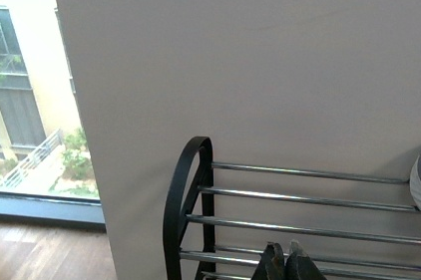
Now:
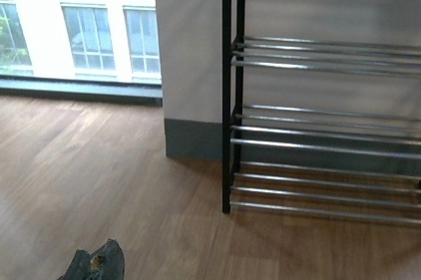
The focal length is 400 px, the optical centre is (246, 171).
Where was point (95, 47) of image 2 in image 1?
hidden
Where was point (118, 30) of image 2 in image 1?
hidden
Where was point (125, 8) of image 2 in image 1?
hidden
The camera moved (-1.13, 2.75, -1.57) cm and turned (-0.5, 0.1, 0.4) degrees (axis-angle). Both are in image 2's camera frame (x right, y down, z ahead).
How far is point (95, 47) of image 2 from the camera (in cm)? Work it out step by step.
Match in image 1: hidden, so can't triangulate
Depth ≈ 151.6 cm
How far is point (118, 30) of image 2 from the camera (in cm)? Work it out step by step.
Match in image 1: hidden, so can't triangulate
Depth ≈ 147.6 cm
